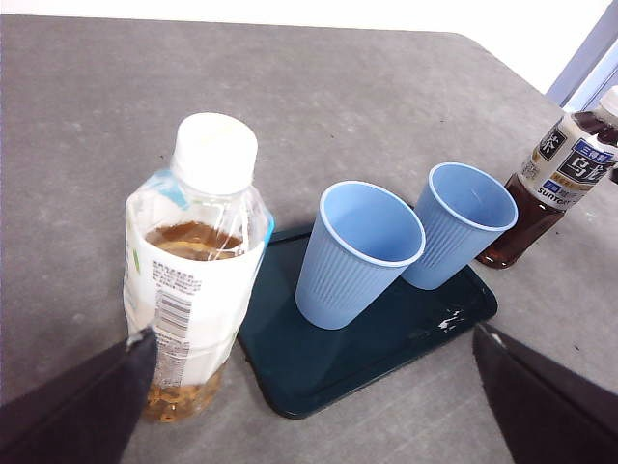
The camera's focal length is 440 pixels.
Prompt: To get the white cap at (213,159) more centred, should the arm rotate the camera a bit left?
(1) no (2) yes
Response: 2

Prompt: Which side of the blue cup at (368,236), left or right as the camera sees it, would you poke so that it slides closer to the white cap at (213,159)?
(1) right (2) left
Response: 1

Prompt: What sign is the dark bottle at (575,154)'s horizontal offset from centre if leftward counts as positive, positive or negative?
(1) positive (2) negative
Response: 2

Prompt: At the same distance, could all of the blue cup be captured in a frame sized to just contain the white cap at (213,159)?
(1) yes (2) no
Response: 2

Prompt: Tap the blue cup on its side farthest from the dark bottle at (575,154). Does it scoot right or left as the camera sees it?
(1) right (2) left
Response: 1

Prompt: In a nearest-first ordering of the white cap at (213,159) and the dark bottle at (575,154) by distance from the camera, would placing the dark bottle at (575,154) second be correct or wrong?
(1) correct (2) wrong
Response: 1

